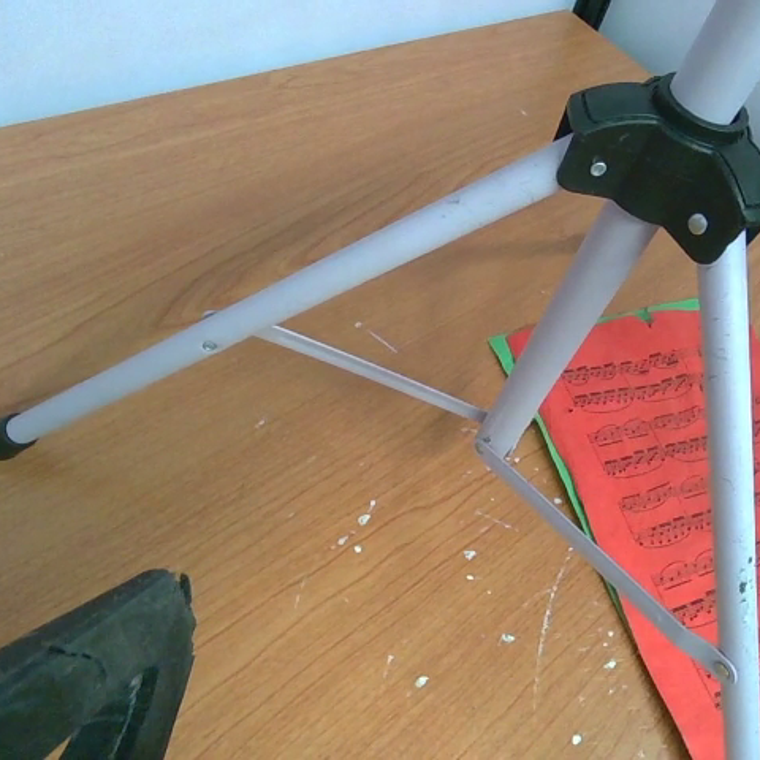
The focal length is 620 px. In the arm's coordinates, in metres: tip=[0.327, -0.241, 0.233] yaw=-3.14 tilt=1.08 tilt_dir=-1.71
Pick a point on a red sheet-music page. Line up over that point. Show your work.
Red sheet-music page: at (623, 415)
Where the gripper would land: (348, 751)
Offset right in the image ≈ 0.154 m
Offset up in the image ≈ 0.196 m
Image right, in the arm's axes = (cos(yaw), sin(yaw)) = (cos(-3.14), sin(-3.14)) = (-1.000, -0.002)
Image up, in the arm's axes = (-sin(yaw), cos(yaw)) = (0.002, -1.000)
Move = offset right * image right + offset up * image up = 0.154 * (-1.000, -0.002) + 0.196 * (0.002, -1.000) = (-0.154, -0.196) m
Target = tip + move = (0.327, -0.241) + (-0.154, -0.196) = (0.173, -0.437) m
Length of the move = sqrt((-0.154)^2 + (-0.196)^2) = 0.249 m
Lined up to begin with (within 0.02 m)? 0.249 >= 0.02, so no
